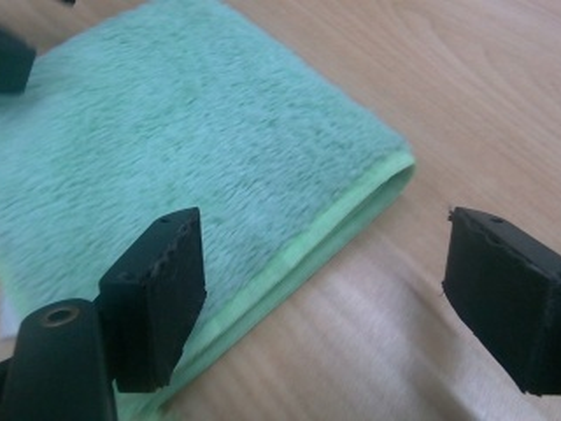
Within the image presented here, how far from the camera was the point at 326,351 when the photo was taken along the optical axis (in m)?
0.112

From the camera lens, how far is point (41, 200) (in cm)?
11.1

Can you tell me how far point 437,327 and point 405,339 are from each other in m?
0.010

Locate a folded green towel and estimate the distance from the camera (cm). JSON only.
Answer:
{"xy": [158, 132], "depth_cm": 13.1}

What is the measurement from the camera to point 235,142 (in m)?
0.122

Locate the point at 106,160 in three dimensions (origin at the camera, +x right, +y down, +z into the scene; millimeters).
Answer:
(-56, -16, 124)

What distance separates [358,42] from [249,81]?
0.071 m

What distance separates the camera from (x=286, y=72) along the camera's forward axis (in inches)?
5.40

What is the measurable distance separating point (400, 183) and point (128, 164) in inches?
3.46

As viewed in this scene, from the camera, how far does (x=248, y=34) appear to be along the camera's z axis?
0.157m

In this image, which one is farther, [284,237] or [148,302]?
[284,237]

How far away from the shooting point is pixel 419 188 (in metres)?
0.136

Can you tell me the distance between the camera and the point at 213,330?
0.091 meters

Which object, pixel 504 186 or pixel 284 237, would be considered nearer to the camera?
pixel 284 237

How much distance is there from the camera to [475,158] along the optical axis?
5.52 inches

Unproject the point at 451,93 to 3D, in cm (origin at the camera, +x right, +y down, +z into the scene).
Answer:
(7.2, -4.9, 15.8)

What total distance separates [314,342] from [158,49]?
0.128 meters

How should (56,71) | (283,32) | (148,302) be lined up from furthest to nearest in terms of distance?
(283,32) → (56,71) → (148,302)

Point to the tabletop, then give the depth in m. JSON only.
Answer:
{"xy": [535, 106], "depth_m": 0.150}
